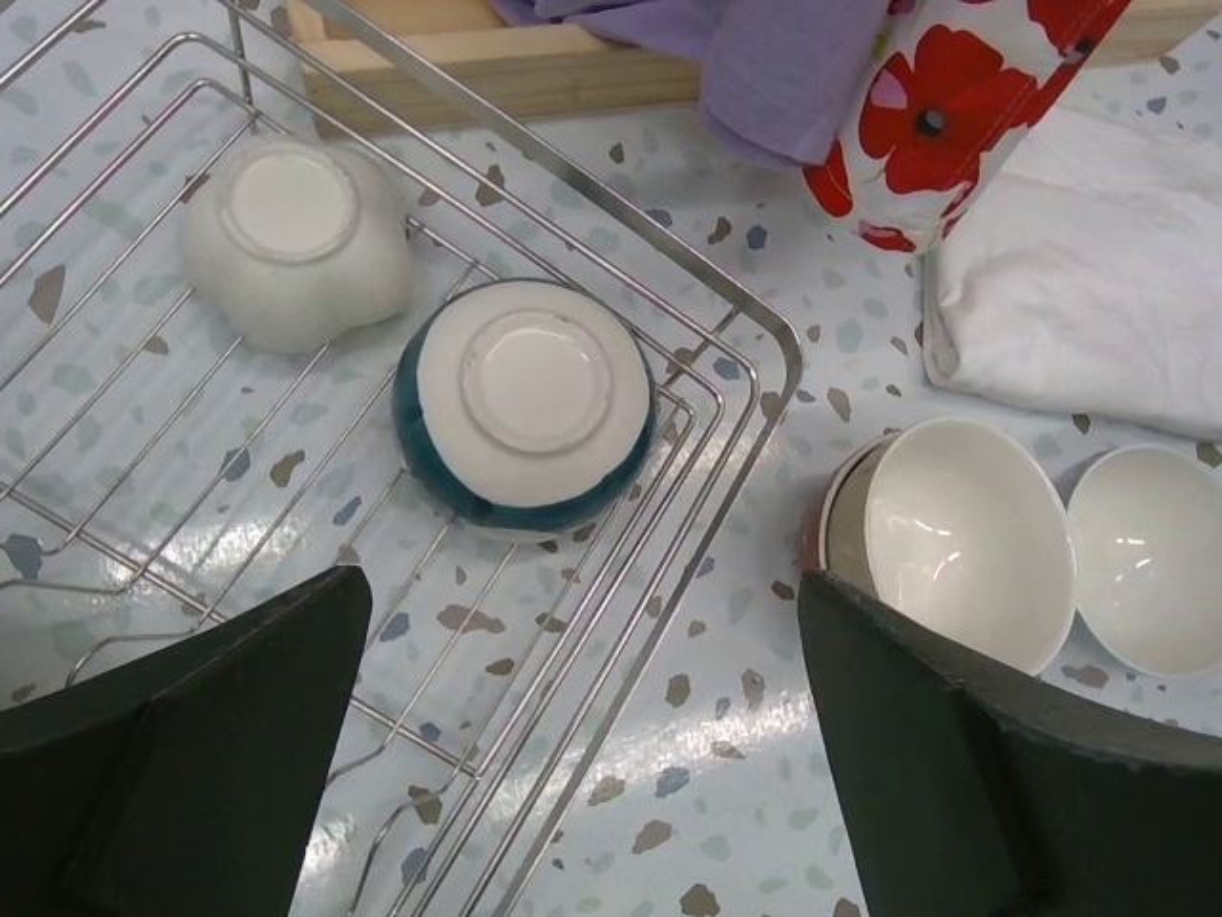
- What is the direct line distance between the blue patterned bowl @ <524, 383> and the small white bowl @ <291, 239>? No need to be exact. Reply in plain English.
- Around 4 inches.
- I'm about to grab the small white bowl @ <291, 239>. How wide is it? No need to be exact. Reply in plain English.
- About 4 inches.
- Estimate depth: the dish rack @ <188, 472>. No need to be exact. Reply in plain English.
- Approximately 13 inches.
- Can you estimate how wide the blue patterned bowl @ <524, 383> actually is? No need to be exact. Reply in plain English.
- Probably around 4 inches.
